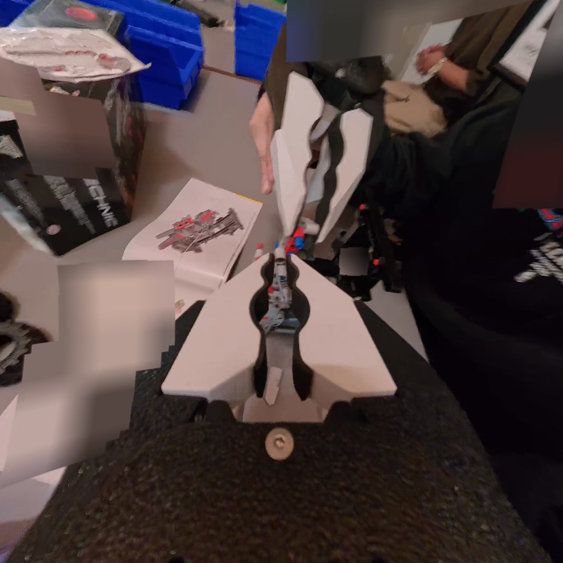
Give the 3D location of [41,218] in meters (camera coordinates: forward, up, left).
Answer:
(0.239, 0.064, 0.243)

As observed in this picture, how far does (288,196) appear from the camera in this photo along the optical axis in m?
0.150

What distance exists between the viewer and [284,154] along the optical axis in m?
0.147

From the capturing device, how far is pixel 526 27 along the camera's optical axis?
1.702 feet

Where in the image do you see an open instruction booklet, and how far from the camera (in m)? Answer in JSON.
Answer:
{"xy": [198, 231], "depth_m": 0.341}

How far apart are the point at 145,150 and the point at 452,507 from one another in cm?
52.3

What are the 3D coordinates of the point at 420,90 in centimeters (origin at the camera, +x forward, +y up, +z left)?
(126.6, 102.5, -74.6)

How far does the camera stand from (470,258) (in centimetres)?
30.1

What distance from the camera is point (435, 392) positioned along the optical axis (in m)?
0.064

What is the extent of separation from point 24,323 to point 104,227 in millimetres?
136

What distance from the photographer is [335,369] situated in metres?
0.070

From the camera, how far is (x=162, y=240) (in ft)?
1.008

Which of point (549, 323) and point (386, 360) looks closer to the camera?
point (386, 360)

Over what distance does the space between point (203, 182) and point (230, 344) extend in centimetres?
39.1

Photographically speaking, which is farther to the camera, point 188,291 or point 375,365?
point 188,291

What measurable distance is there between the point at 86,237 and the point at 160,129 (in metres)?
0.278

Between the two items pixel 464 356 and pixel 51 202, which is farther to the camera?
pixel 464 356

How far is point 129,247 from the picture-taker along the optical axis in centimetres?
29.0
